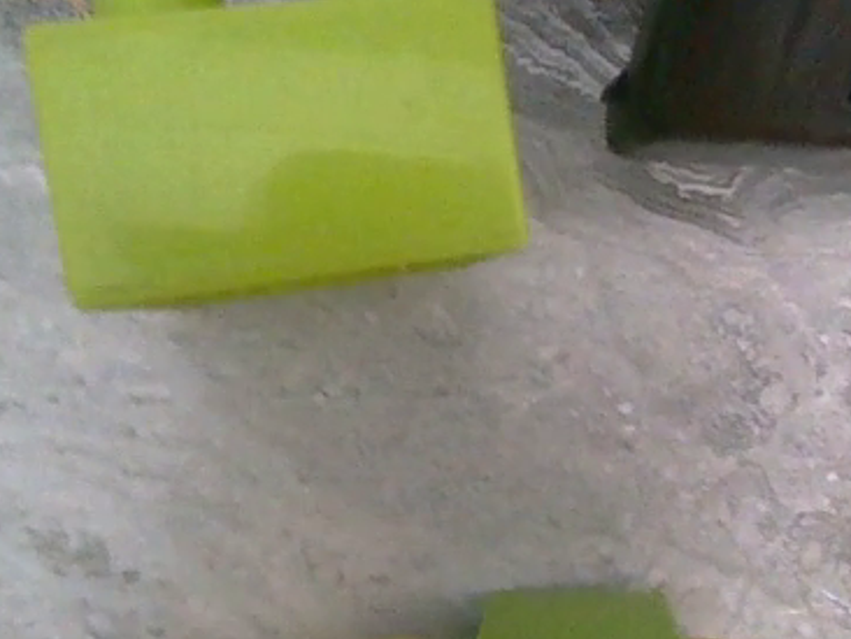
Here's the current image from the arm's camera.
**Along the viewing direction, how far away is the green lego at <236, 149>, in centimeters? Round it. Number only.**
6

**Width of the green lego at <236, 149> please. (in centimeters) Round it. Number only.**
2

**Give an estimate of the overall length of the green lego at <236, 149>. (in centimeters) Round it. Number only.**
3

